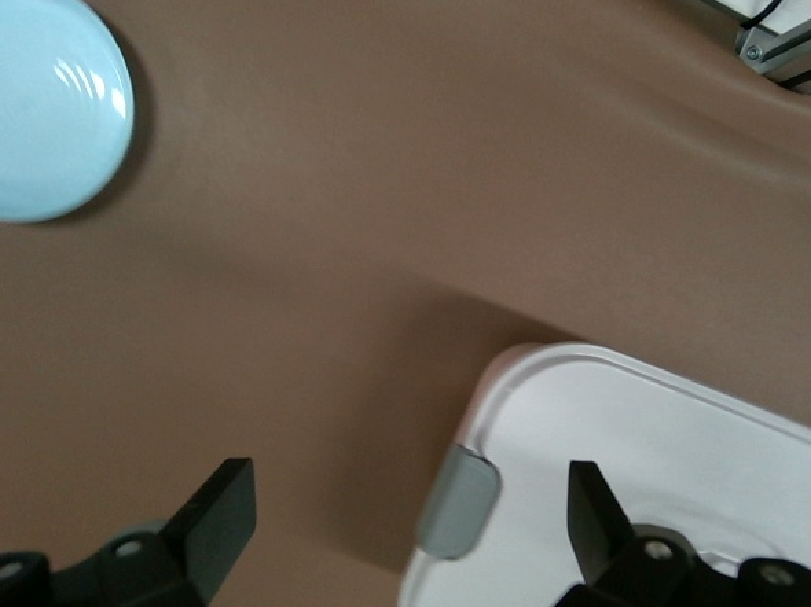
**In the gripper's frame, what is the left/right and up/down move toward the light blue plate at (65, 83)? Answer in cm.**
28.9 cm to the left and 20.2 cm up

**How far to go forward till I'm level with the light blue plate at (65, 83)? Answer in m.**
around 0.271 m

